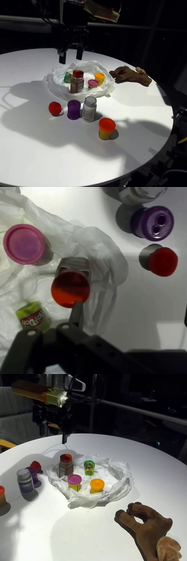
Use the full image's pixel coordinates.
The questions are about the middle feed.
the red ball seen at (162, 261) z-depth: 29 cm
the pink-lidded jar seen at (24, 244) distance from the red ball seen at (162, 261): 20 cm
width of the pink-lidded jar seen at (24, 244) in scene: 5 cm
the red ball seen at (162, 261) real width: 4 cm
